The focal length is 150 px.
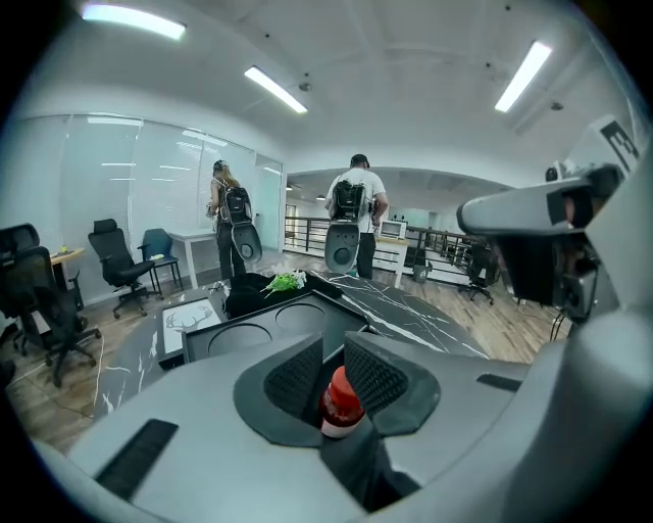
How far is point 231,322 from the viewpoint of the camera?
0.651 ft

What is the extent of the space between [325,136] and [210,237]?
3.313m

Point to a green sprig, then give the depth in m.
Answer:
[283, 281], 0.462 m

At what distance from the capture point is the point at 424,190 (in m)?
3.622

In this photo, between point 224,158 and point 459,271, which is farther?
point 459,271

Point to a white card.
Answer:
(188, 323)

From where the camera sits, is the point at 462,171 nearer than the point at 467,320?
No

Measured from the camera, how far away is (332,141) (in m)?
3.033

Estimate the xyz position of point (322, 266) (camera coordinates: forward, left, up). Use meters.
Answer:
(3.177, 0.140, -0.145)

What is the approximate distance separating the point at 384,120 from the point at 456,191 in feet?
8.518

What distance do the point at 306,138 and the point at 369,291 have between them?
423.6 centimetres

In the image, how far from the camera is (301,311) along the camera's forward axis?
0.852ft

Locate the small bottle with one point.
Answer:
[343,400]

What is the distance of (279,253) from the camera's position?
12.709 feet

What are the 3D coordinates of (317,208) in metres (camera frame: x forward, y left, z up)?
(5.097, 0.406, 1.719)

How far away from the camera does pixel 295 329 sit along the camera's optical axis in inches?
8.41

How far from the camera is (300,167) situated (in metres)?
3.507

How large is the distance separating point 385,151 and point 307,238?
8.803 ft

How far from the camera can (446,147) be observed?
212.5 cm

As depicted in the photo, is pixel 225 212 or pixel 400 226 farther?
pixel 400 226

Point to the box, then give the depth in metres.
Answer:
[254, 332], 0.195 metres
